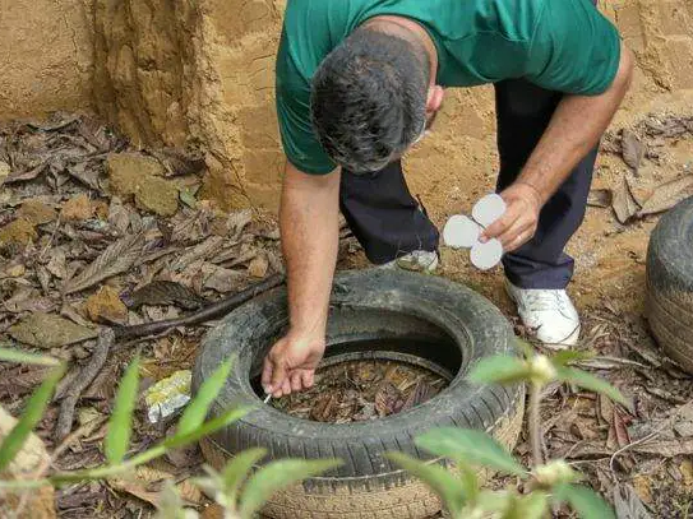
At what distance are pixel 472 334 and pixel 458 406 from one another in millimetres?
351

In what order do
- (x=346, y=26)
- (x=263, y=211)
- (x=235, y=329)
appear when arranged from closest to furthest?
(x=346, y=26) < (x=235, y=329) < (x=263, y=211)

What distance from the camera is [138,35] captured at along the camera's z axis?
4.23m

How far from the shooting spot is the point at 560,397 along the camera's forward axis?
3181 millimetres

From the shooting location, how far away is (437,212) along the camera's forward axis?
12.8ft

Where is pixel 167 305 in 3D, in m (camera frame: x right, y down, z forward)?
(-0.58, 0.15, 3.63)

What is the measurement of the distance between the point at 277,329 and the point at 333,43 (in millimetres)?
931

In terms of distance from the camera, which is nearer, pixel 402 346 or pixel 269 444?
pixel 269 444

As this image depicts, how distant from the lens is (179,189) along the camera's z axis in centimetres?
407

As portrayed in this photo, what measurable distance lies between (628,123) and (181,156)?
1693 mm

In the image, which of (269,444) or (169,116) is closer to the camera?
(269,444)

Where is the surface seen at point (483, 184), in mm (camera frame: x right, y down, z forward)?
(492, -271, 3977)

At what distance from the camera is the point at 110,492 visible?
2.91 metres

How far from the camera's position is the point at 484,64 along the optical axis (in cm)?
265

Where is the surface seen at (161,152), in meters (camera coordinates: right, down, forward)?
(-0.70, -0.41, 4.19)

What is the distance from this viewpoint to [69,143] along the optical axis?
4509 mm

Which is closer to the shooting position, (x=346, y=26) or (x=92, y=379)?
(x=346, y=26)

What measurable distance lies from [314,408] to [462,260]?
32.8 inches

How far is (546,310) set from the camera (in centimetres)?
334

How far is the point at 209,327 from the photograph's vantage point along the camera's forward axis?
3.51 metres

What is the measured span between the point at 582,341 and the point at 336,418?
0.80 metres

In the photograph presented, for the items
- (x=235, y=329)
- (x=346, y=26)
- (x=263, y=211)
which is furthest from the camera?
(x=263, y=211)

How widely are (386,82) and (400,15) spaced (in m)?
0.32
